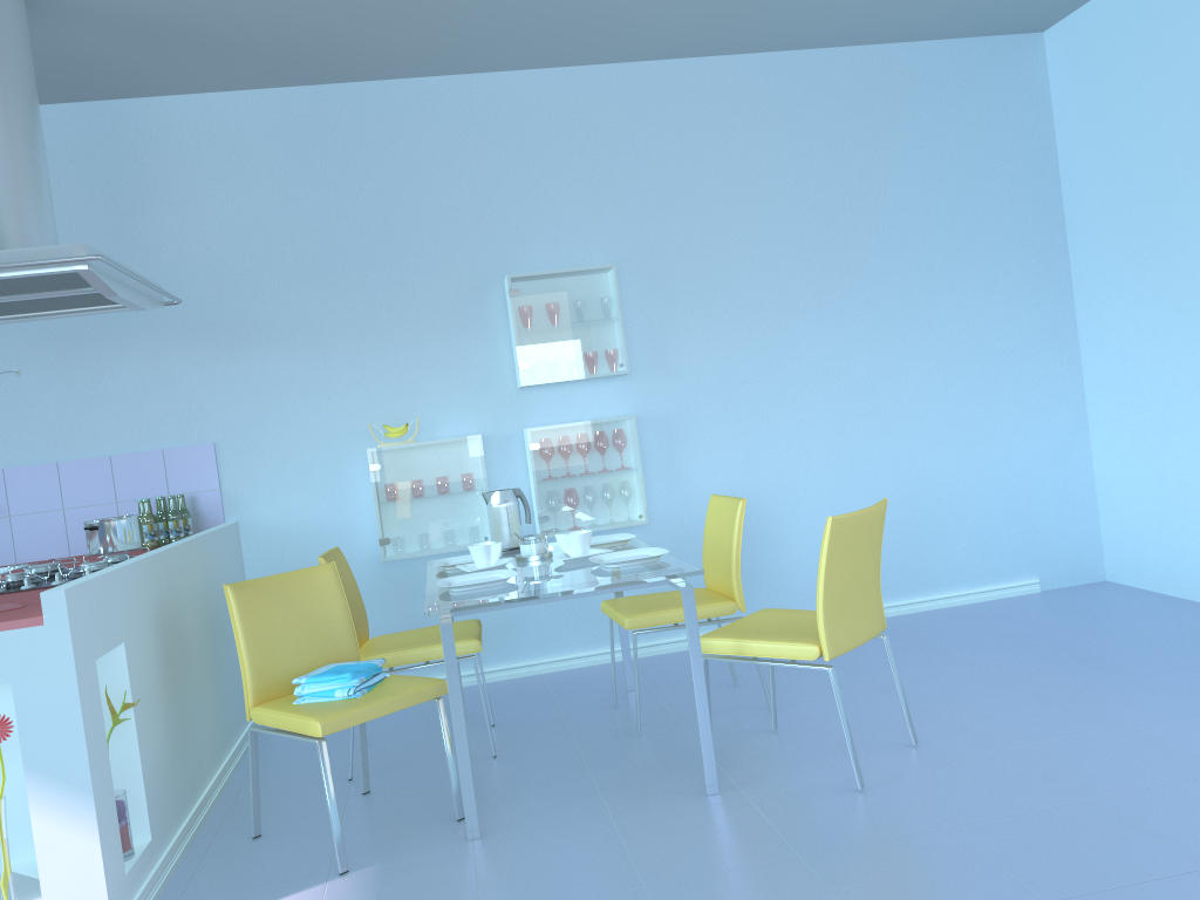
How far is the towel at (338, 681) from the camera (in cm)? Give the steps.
Endpoints: (294, 694), (382, 668)
Physical size ~ 24.8 cm
Apparent size = sqrt((382 - 294)**2 + (694 - 668)**2) = 92 px
Focal length ~ 1040 px
Distance = focal length * physical size / apparent size = 1040 * 24.8 / 92 = 280.3 cm
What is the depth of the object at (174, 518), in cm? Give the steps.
Endpoints: (170, 495), (178, 540)
Physical size ~ 16.7 cm
Apparent size = sqrt((178 - 170)**2 + (540 - 495)**2) = 46 px
Distance = focal length * physical size / apparent size = 1040 * 16.7 / 46 = 377.6 cm
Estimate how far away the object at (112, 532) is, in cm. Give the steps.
Endpoints: (86, 539), (140, 531)
Physical size ~ 17.4 cm
Apparent size = sqrt((140 - 86)**2 + (539 - 531)**2) = 55 px
Distance = focal length * physical size / apparent size = 1040 * 17.4 / 55 = 329.0 cm
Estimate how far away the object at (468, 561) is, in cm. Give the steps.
Endpoints: (433, 559), (500, 566)
Physical size ~ 22.4 cm
Apparent size = sqrt((500 - 433)**2 + (566 - 559)**2) = 67 px
Distance = focal length * physical size / apparent size = 1040 * 22.4 / 67 = 347.7 cm
